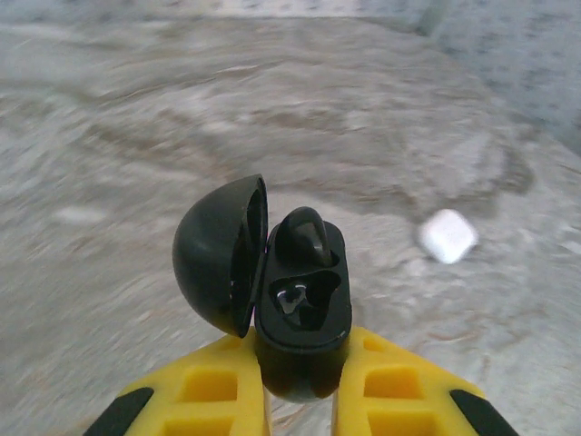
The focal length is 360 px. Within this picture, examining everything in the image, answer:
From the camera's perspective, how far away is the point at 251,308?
75 millimetres

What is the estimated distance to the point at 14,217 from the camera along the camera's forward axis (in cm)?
23.6

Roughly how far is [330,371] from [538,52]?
0.78 meters

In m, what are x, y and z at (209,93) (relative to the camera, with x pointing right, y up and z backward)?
(-0.092, 0.134, -0.381)

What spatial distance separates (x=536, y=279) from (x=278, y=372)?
0.38m

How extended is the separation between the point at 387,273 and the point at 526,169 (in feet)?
1.07

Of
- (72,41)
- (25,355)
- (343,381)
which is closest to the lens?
(343,381)

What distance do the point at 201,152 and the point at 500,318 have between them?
0.998 ft

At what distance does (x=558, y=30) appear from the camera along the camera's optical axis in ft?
1.97

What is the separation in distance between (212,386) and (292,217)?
4.1 centimetres

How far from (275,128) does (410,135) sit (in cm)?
18.2

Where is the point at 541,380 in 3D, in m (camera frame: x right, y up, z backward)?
(0.198, -0.130, -0.283)

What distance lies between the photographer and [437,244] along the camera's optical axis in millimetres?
319

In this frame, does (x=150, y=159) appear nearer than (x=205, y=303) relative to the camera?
No

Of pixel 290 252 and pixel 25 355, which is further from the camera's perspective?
pixel 25 355

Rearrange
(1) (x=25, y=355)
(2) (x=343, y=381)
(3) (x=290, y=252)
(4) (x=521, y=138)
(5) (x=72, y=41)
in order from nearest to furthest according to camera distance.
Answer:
(2) (x=343, y=381) → (3) (x=290, y=252) → (1) (x=25, y=355) → (5) (x=72, y=41) → (4) (x=521, y=138)

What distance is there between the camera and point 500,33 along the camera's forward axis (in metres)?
0.67

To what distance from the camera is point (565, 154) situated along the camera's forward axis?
555mm

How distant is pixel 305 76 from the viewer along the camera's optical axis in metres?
0.46

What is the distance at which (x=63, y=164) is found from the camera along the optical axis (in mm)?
272

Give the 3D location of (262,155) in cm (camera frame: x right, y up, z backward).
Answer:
(-3.1, 6.1, -34.5)

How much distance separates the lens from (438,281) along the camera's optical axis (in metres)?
0.32

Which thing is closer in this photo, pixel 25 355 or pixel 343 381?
pixel 343 381
